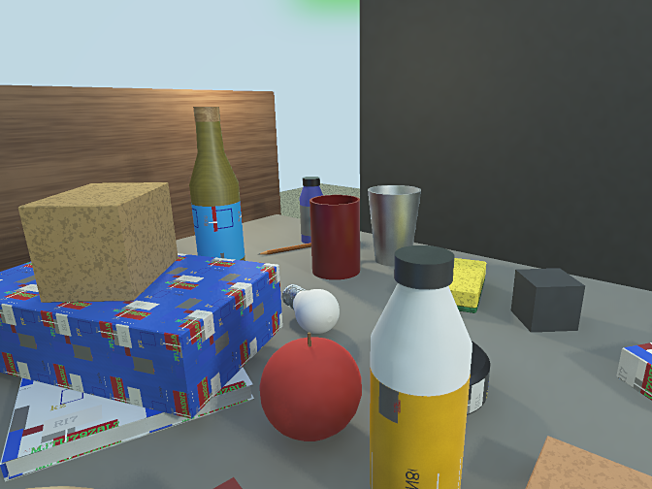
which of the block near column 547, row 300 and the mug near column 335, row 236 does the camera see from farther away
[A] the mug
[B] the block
[A]

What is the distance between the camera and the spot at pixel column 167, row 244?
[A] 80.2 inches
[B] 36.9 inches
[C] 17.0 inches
[C]

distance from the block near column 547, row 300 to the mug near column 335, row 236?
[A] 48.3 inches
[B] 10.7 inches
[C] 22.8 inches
[B]

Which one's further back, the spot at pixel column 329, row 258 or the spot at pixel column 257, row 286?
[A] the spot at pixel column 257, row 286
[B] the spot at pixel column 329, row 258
[B]

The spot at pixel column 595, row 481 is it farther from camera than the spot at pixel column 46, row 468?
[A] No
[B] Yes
[A]

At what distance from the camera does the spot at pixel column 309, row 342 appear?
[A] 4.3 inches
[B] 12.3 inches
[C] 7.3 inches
[B]

